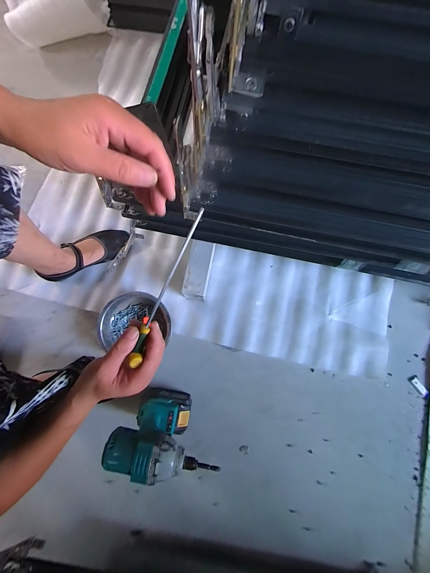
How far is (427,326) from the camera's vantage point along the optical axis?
639mm

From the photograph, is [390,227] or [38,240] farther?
[38,240]

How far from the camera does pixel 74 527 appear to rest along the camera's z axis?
49.9 cm

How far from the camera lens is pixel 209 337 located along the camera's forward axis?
0.609m

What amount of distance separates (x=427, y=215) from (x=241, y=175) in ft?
0.877

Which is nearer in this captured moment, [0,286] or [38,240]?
[38,240]

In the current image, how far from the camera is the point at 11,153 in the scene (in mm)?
707

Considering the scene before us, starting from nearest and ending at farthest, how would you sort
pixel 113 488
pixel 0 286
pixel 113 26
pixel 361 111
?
pixel 361 111 < pixel 113 488 < pixel 0 286 < pixel 113 26

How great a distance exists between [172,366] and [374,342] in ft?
1.790

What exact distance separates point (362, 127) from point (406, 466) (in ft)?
2.520

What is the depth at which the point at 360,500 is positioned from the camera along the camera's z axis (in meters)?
0.520

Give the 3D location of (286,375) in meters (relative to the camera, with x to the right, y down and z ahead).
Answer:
(0.191, 0.238, 0.602)

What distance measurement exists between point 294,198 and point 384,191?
11.2cm

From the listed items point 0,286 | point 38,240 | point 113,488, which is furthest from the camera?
point 0,286

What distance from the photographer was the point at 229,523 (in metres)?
0.456

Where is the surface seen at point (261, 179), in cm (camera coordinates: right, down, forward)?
(6.5, -15.0, 31.4)

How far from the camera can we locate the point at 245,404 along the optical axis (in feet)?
1.956

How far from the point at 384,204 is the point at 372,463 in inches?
24.34

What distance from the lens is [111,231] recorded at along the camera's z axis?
0.652 m

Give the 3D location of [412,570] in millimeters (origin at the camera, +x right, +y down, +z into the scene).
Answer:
(457, 659, 520)

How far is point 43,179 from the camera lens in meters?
0.711

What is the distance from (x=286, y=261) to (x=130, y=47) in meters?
0.952

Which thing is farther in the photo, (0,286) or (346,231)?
(0,286)
